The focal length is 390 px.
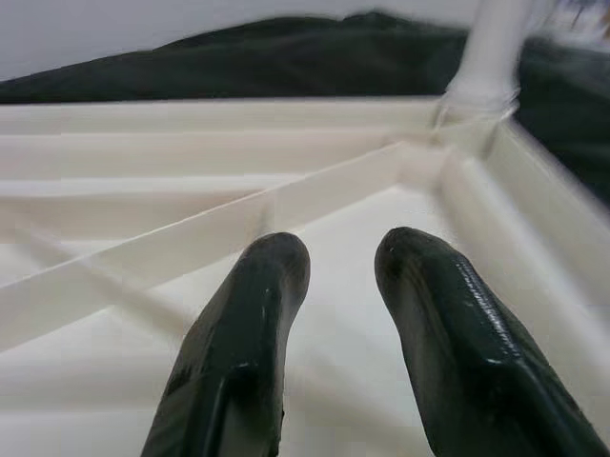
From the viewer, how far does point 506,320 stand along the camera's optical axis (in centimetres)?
6.2

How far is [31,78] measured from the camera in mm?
356

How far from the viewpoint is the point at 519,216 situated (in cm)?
19.7

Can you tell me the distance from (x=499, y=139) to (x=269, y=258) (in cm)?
21.2

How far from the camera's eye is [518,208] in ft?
0.689

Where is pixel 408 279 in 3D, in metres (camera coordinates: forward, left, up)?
(0.077, -0.020, -0.010)

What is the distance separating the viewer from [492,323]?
6.1 centimetres

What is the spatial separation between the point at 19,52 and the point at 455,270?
43.8 centimetres

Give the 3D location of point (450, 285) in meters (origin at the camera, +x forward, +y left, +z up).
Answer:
(0.066, -0.024, -0.010)

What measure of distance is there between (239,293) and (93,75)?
0.385 metres

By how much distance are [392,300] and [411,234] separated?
1.5 centimetres

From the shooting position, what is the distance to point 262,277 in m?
0.070

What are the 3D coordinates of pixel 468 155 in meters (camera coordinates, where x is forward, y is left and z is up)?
(0.240, -0.098, 0.044)

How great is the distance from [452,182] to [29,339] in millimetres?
213

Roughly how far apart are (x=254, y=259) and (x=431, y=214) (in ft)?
0.525

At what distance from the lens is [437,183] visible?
232 mm

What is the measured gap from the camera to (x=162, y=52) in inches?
16.41

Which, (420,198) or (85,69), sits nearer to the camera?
(420,198)

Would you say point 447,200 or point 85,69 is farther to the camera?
point 85,69

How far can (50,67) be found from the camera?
14.86 inches
